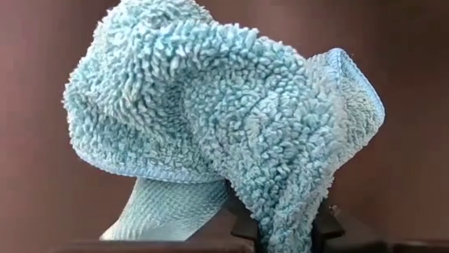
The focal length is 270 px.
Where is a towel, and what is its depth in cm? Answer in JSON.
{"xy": [202, 107], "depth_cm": 8.1}
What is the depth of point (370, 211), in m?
0.153
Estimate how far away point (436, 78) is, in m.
0.159
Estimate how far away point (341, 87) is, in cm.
9.6
